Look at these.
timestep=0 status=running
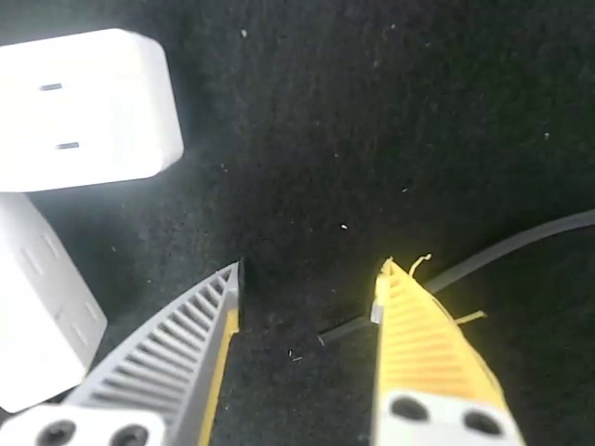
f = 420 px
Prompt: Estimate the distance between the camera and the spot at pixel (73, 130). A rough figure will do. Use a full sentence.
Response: From the viewpoint of this photo, the spot at pixel (73, 130) is 90 millimeters away.

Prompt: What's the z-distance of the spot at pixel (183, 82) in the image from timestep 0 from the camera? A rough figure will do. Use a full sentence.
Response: From the look of it, the spot at pixel (183, 82) in the image from timestep 0 is 109 millimeters from the camera.

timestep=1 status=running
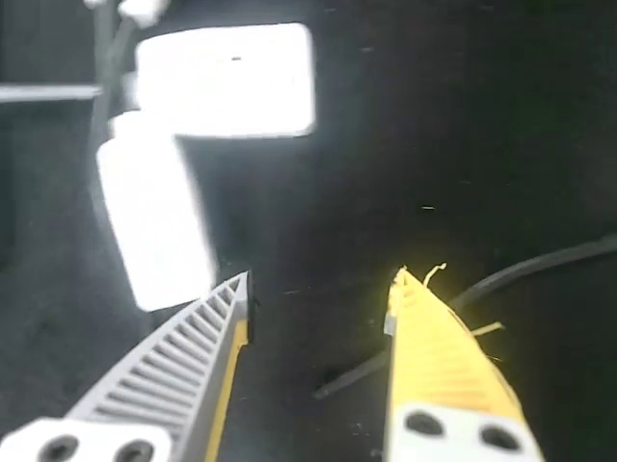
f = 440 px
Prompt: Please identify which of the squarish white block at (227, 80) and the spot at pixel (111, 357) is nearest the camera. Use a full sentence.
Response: For the squarish white block at (227, 80) versus the spot at pixel (111, 357), closer to the camera is the squarish white block at (227, 80).

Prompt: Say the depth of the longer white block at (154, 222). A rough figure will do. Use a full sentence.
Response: From where the picture was taken, the longer white block at (154, 222) is about 123 millimeters away.

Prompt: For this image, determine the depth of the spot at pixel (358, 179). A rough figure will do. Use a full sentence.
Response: The distance between the camera and the spot at pixel (358, 179) comes out to 150 millimeters.

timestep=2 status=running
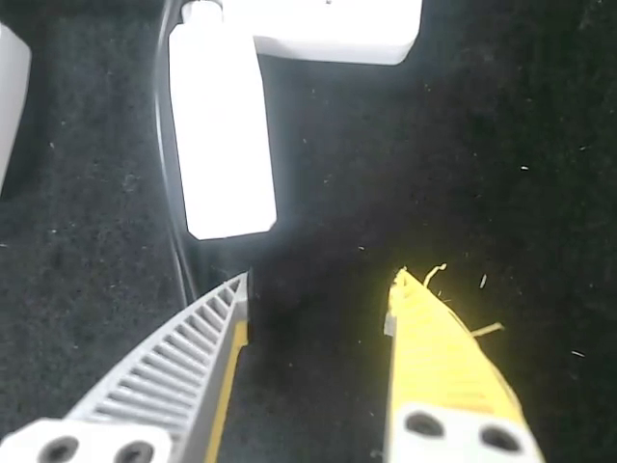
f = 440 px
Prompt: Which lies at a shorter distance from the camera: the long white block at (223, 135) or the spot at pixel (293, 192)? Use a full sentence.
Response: Looking at the long white block at (223, 135) and the spot at pixel (293, 192), what sits nearer the lens is the long white block at (223, 135).

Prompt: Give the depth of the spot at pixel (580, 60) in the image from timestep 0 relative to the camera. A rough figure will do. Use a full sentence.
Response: The estimated depth of the spot at pixel (580, 60) in the image from timestep 0 from the camera is 112 millimeters.

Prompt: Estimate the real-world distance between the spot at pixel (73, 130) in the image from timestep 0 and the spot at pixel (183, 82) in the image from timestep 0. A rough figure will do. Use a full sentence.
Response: The distance separating the spot at pixel (73, 130) in the image from timestep 0 and the spot at pixel (183, 82) in the image from timestep 0 is roughly 31 millimeters.

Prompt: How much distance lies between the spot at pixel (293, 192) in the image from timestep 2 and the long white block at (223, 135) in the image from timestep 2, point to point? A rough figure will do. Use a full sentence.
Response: From the spot at pixel (293, 192) in the image from timestep 2 to the long white block at (223, 135) in the image from timestep 2 it is 35 millimeters.

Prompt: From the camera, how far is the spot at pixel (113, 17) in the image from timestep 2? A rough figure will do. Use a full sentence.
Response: Looking through the camera, the spot at pixel (113, 17) in the image from timestep 2 is about 128 millimeters away.

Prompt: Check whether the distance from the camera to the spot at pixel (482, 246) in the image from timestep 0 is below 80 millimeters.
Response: Nope.

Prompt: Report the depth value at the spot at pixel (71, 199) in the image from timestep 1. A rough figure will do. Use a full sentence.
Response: Seen from the camera, the spot at pixel (71, 199) in the image from timestep 1 lies at a depth of 149 millimeters.

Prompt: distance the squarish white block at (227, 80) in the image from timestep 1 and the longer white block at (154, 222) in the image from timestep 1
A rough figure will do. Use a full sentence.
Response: The estimated distance from the longer white block at (154, 222) in the image from timestep 1 to the squarish white block at (227, 80) in the image from timestep 1 is 46 millimeters.

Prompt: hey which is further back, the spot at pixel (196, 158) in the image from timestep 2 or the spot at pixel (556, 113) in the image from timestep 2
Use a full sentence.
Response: Checking the spot at pixel (196, 158) in the image from timestep 2 against the spot at pixel (556, 113) in the image from timestep 2, the farther from the camera turns out to be the spot at pixel (556, 113) in the image from timestep 2.

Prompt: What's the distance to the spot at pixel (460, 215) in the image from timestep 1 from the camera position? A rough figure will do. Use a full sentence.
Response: Looking through the camera, the spot at pixel (460, 215) in the image from timestep 1 is about 152 millimeters away.

